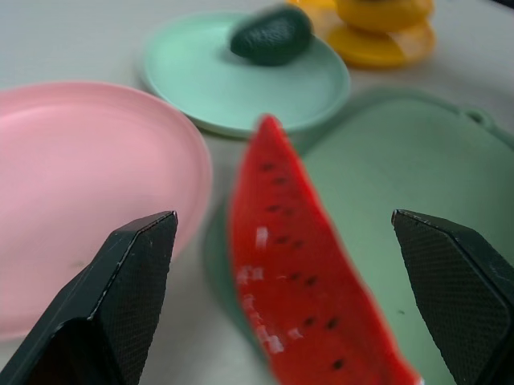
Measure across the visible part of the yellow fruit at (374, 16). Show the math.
True size ≈ 10.3 cm
Opposite edges: (339, 16), (427, 16)
Size in pixels = 427 − 339 = 88 px
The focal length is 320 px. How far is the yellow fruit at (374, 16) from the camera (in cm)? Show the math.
Depth = focal length × true size ÷ size in pixels = 320 × 10.3 ÷ 88 = 37.5 cm
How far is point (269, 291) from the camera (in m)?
0.15
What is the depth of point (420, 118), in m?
0.30
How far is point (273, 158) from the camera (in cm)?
15.7
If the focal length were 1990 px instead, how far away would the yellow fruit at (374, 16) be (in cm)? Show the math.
Depth = focal length × true size ÷ size in pixels = 1990 × 10.3 ÷ 88 = 232.9 cm
